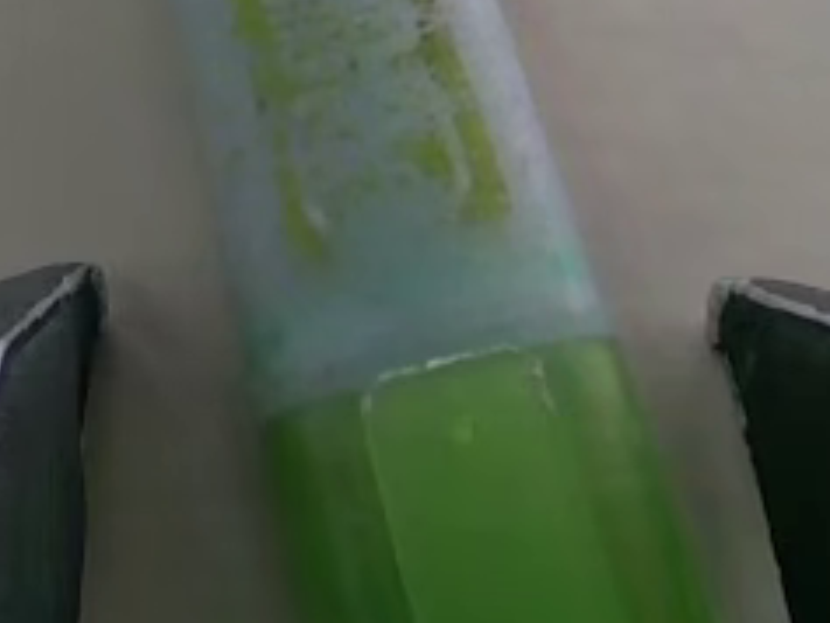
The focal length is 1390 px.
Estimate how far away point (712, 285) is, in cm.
10.3
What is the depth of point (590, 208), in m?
0.106
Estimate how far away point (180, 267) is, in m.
0.105
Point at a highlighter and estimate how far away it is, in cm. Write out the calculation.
Position in the image: (379, 274)
Edge pixels: (236, 299), (566, 193)
Apparent size = √((566 − 236)² + (299 − 193)²) = 347 px
True size ≈ 2.4 cm
Depth = focal length × true size / apparent size = 1390 × 2.4 / 347 = 9.6 cm
